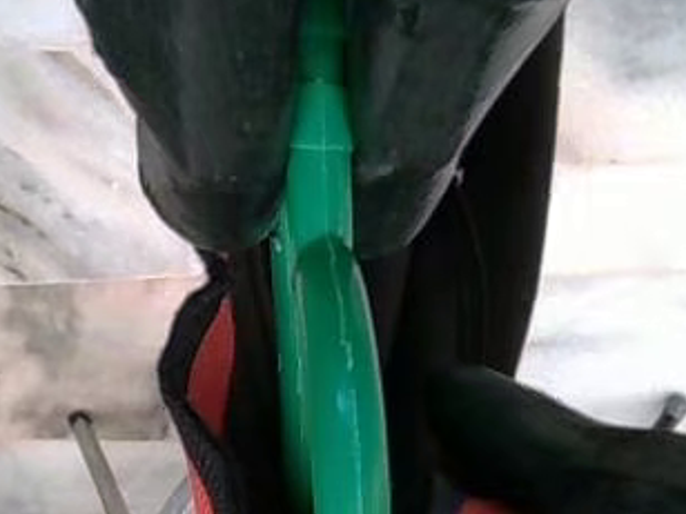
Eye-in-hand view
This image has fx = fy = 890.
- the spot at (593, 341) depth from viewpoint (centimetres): 105.6
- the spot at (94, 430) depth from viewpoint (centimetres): 123.6
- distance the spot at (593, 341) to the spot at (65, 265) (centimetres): 62.4
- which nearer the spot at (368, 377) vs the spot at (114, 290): spot at (368, 377)
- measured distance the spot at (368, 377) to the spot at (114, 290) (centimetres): 103.1
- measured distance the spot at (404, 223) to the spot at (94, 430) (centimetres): 123.4
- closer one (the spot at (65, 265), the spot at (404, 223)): spot at (404, 223)
